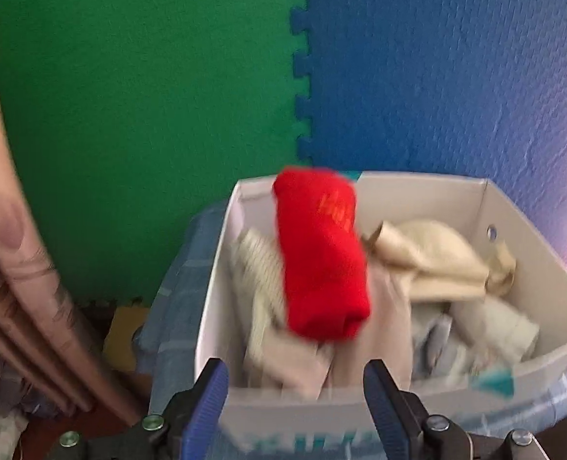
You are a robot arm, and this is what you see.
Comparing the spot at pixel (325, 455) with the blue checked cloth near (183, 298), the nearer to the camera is the spot at pixel (325, 455).
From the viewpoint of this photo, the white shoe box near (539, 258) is 206 millimetres away.
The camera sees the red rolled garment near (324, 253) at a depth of 172 millimetres.
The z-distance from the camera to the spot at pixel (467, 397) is 130 millimetres.
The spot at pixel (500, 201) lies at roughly 270 millimetres from the camera.
